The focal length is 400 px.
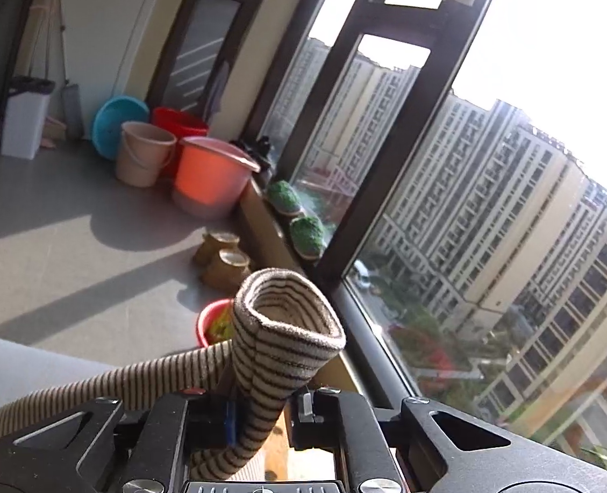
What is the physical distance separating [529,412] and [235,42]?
87.34 inches

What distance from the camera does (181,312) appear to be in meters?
1.24

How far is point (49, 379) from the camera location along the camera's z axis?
0.999ft

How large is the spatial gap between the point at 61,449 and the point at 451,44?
1288mm

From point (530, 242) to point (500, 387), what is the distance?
36.0cm

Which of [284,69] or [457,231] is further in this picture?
[284,69]

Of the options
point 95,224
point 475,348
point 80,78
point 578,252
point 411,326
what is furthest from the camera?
point 80,78

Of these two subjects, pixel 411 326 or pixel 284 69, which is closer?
pixel 411 326

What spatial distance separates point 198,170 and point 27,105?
34.97 inches

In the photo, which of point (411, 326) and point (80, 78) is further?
point (80, 78)

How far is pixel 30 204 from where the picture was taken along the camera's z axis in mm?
1307

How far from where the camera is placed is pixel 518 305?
88.1 centimetres

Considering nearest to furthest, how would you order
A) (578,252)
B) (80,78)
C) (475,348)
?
(578,252), (475,348), (80,78)

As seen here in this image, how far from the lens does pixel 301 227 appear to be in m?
1.50

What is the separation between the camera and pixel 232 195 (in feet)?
6.11

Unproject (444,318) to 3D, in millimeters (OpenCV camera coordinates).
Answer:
(390, 191, 1049)

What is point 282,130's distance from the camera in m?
2.14

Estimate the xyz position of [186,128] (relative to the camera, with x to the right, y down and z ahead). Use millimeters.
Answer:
(-575, -602, 1917)

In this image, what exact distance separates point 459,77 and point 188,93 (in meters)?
1.59

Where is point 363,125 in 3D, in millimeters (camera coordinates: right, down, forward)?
(235, -467, 1503)

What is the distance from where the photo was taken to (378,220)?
130.5 cm

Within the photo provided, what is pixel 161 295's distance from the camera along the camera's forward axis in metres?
1.27

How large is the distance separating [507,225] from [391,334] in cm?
47.7
